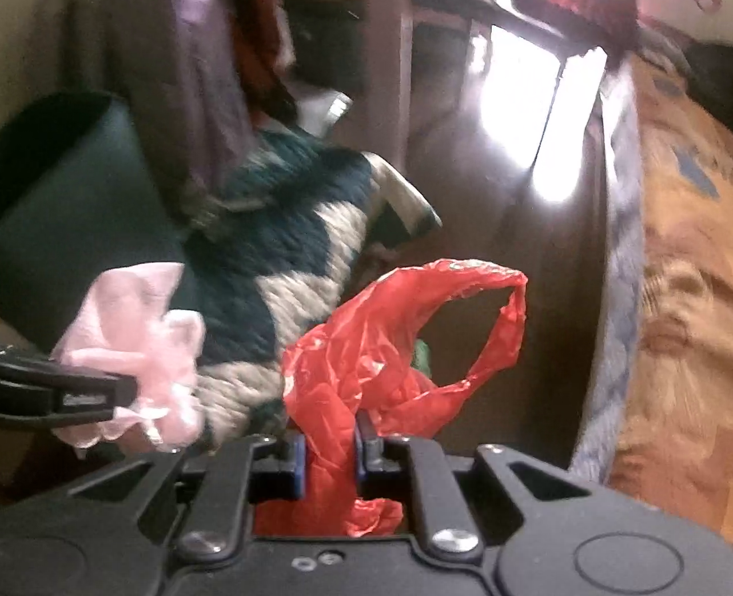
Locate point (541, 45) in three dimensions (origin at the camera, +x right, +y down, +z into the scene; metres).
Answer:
(0.503, -0.710, 0.972)

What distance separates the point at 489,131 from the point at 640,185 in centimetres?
74.7

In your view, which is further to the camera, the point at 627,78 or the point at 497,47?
the point at 497,47

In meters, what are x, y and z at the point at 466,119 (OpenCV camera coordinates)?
(0.353, -0.616, 1.356)

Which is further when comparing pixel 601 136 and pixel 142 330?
pixel 601 136

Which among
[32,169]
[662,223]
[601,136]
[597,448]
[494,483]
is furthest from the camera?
[601,136]

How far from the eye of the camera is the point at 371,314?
0.159m

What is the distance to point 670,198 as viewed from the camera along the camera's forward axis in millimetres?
603

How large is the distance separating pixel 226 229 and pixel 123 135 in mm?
281

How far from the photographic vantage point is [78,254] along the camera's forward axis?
0.294 meters

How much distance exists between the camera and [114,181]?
0.301 meters

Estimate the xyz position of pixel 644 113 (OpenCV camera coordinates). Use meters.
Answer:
(0.652, -0.433, 0.766)

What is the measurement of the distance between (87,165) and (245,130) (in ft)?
1.202

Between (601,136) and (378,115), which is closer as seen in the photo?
(378,115)

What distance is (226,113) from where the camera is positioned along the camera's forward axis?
534 mm

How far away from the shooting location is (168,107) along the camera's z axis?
0.451m

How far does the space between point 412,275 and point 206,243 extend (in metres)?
0.463

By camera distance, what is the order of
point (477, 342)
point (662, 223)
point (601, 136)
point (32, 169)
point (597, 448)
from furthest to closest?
1. point (601, 136)
2. point (477, 342)
3. point (662, 223)
4. point (597, 448)
5. point (32, 169)

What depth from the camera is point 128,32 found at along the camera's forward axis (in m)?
0.380

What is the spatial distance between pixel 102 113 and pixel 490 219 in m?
0.967

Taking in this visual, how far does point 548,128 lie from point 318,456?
4.246 feet

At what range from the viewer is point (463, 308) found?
0.940 metres

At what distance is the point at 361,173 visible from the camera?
2.110 feet
